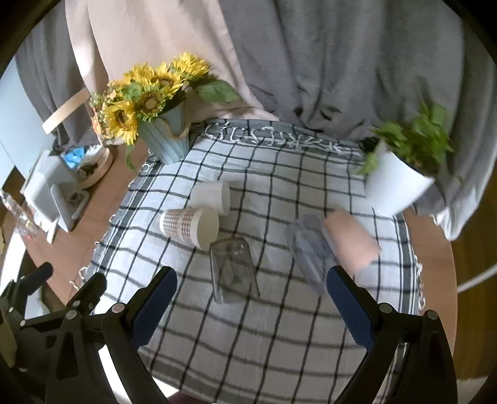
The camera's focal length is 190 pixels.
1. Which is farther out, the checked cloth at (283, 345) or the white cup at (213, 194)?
white cup
